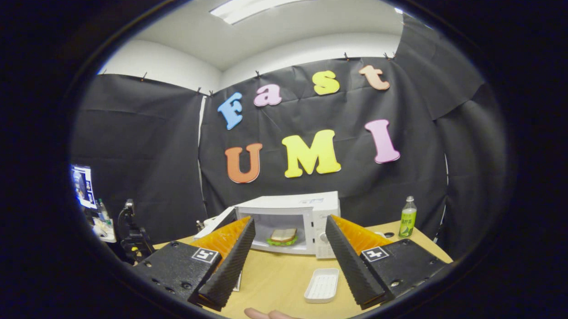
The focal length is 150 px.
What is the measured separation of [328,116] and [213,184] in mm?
1024

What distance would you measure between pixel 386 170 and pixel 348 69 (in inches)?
35.77

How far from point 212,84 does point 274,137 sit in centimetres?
154.5

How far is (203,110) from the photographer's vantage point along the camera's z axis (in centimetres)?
117.7

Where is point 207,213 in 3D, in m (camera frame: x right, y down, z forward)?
(-0.655, 0.523, 1.040)

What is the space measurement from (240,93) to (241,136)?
0.46 meters

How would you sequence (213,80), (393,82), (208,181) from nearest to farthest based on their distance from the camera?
1. (393,82)
2. (208,181)
3. (213,80)

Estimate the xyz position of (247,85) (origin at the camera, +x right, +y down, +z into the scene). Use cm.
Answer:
(-32.5, -73.9, 111.4)

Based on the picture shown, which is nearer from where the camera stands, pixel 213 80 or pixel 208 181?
pixel 208 181

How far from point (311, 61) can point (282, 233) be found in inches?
57.38

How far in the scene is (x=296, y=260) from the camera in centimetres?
42.9

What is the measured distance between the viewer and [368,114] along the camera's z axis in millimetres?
791

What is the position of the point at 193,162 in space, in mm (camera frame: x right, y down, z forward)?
(-811, 24, 1131)

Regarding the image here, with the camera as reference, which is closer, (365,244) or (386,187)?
(365,244)

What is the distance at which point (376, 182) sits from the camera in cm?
73.3

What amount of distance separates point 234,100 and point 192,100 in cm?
56.8

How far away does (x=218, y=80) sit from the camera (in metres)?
1.75

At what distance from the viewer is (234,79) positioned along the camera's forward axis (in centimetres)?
161.2

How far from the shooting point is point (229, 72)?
67.09 inches

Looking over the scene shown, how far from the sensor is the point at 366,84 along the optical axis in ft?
2.62

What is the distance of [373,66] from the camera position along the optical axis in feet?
2.53

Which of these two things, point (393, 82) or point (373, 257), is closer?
point (373, 257)

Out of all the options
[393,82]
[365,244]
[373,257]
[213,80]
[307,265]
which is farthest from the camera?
[213,80]
